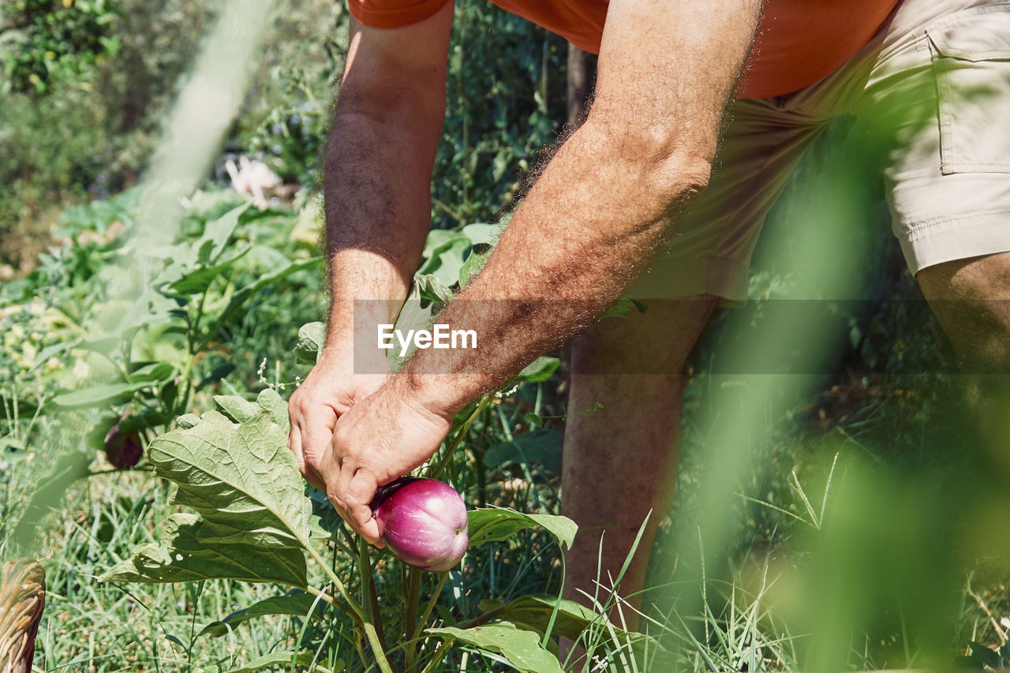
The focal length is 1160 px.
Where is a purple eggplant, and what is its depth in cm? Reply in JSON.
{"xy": [422, 522], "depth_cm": 93.0}
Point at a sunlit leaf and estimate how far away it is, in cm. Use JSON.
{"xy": [228, 506], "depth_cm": 94.5}
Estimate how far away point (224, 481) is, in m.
0.93
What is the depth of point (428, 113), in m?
1.26
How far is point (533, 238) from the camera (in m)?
0.91
